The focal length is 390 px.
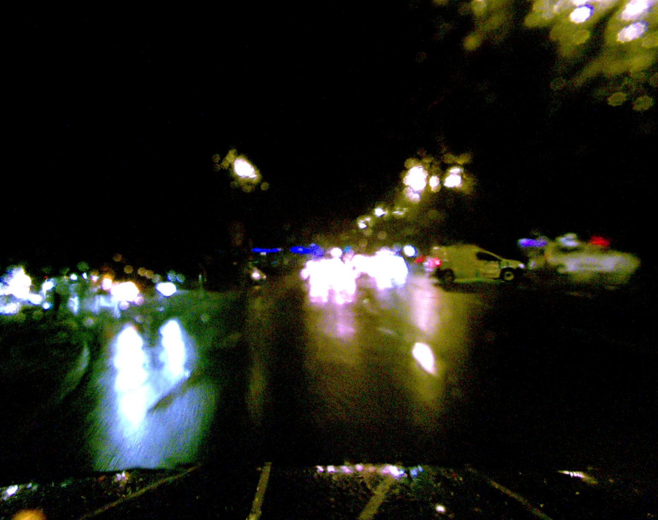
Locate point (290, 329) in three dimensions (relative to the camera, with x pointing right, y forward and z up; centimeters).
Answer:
(-96, 933, -167)

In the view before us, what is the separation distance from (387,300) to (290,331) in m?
5.76

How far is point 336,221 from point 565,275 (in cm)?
2575

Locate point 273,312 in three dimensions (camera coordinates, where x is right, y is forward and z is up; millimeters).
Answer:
(-1815, 12295, -1691)

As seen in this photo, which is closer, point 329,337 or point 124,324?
point 329,337

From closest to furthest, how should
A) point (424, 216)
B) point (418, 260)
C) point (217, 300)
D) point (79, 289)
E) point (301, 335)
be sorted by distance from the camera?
point (301, 335), point (217, 300), point (418, 260), point (79, 289), point (424, 216)

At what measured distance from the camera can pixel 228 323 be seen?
415 inches

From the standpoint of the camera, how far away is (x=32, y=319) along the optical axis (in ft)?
38.2

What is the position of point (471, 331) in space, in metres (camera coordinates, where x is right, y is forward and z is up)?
(2.85, 8.49, -1.47)

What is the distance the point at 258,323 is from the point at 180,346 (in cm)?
278

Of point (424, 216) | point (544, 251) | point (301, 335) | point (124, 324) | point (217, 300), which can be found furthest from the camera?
point (424, 216)

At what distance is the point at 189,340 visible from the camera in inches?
328

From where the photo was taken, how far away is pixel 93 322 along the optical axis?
11.6 meters

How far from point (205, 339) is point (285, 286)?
14.8 meters

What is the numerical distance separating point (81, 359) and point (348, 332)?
543cm

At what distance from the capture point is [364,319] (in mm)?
10448

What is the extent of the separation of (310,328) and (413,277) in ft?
40.8

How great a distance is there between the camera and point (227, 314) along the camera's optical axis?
12484mm

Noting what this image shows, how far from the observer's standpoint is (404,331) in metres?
8.74

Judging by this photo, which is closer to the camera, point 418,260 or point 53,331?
point 53,331

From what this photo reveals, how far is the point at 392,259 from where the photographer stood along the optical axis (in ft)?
166

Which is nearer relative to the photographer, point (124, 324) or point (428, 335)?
point (428, 335)

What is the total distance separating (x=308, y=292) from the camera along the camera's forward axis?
18683 millimetres
